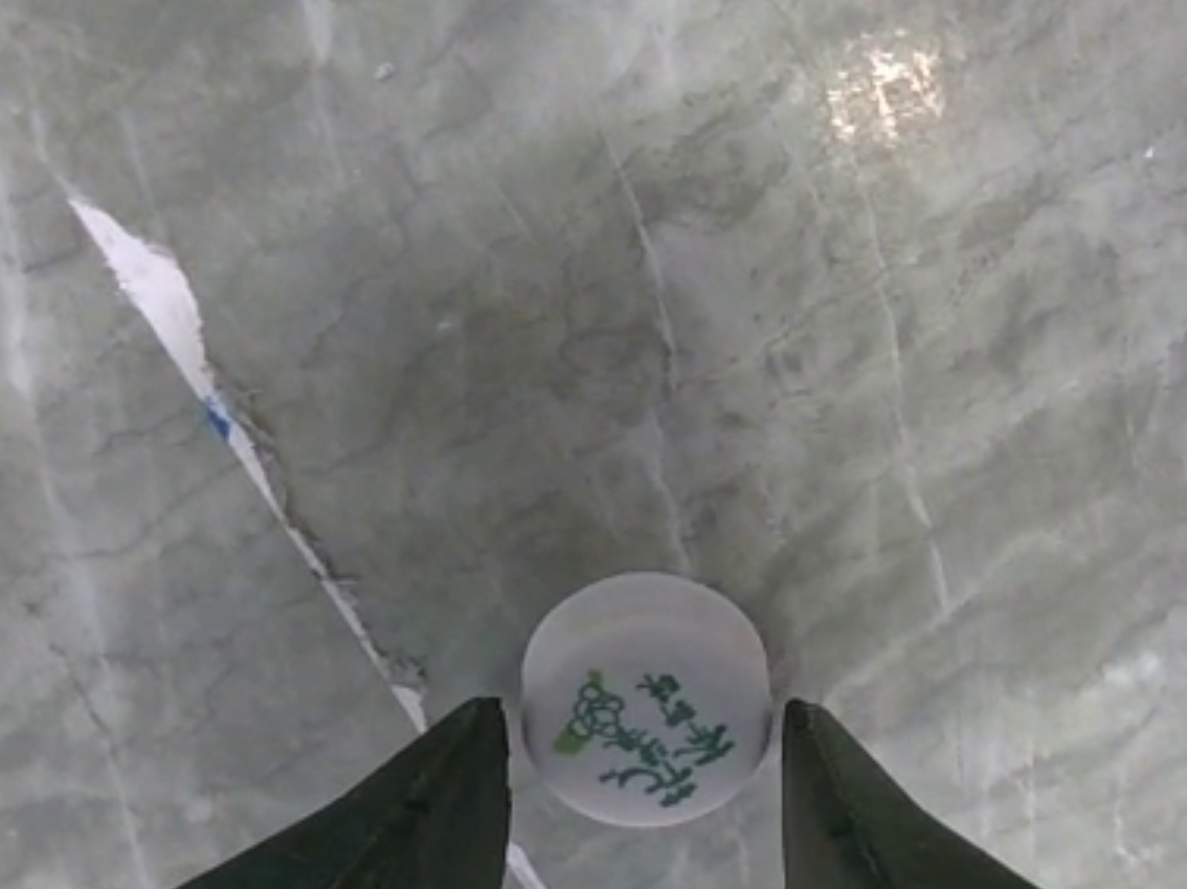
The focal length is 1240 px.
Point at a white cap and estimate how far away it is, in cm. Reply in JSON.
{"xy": [642, 676], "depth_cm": 13.9}
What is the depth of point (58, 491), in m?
0.141
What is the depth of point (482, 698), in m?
0.147
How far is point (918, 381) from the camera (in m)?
0.139
